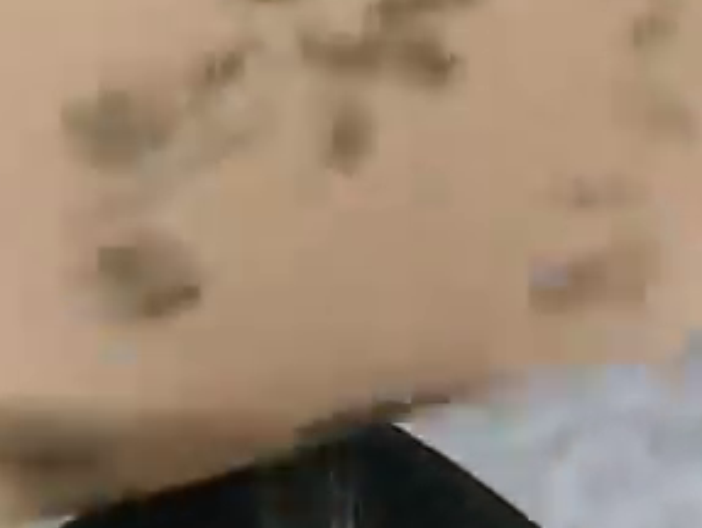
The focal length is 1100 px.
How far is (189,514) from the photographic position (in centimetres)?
11.0

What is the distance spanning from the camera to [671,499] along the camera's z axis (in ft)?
0.450

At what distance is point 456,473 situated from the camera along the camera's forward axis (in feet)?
0.376

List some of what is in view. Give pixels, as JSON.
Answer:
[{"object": "cup", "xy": [397, 55]}]

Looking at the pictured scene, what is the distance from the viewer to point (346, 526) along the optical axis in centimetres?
11.6

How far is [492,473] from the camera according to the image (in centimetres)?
13.7

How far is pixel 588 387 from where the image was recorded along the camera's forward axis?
0.429 feet

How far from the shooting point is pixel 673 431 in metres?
0.133
